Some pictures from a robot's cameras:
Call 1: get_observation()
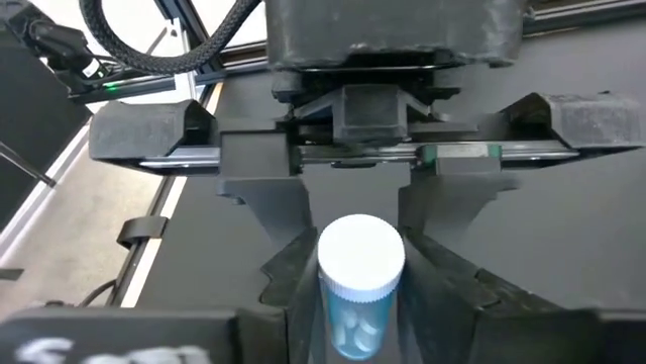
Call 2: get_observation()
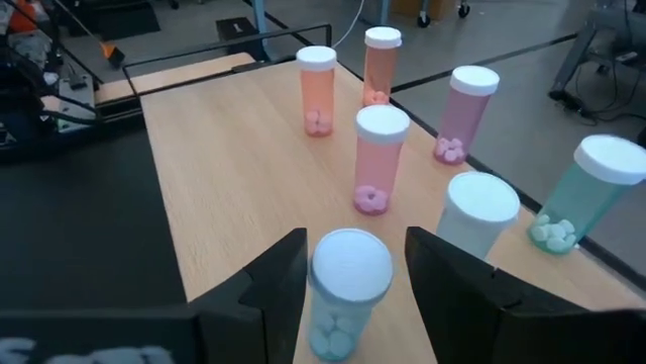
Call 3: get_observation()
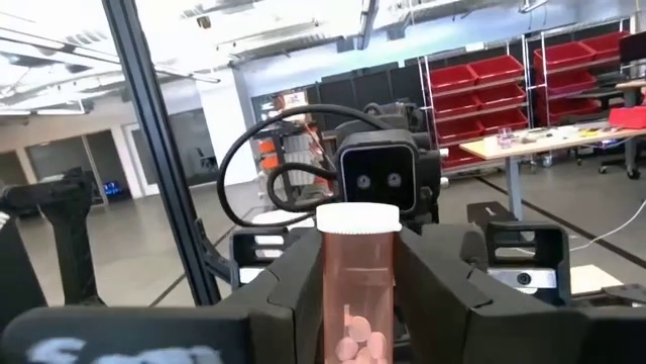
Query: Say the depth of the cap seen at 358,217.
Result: Somewhere near 9.8 cm.
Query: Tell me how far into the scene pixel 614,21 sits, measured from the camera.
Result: Pixel 614,21 sits about 407.7 cm away.
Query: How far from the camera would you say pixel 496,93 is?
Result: 411.7 cm.
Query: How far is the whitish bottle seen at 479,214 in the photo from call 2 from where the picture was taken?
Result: I'd estimate 11.5 cm.
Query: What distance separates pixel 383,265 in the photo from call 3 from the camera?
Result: Its depth is about 9.7 cm.
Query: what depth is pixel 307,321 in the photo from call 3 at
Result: It's roughly 7.2 cm from the lens.
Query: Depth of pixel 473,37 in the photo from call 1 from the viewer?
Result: Maybe 6.7 cm.
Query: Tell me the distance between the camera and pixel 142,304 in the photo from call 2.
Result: Looks like 30.9 cm.
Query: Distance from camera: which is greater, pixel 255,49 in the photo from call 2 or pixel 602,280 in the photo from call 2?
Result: Probably pixel 255,49 in the photo from call 2.
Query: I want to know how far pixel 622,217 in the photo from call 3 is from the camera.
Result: It's about 255.0 cm away.
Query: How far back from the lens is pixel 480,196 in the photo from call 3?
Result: The depth is 369.7 cm.
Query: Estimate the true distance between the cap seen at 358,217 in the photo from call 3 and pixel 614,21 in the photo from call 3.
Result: Close to 577.0 cm.
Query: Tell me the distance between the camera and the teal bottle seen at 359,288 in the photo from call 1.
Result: About 9.2 cm from the camera.
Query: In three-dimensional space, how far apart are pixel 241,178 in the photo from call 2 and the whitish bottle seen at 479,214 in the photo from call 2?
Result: I'd say 15.3 cm.
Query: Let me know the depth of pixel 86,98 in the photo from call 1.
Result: Looks like 56.7 cm.
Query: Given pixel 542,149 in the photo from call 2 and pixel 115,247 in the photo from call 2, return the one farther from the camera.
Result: Pixel 542,149 in the photo from call 2, by depth.
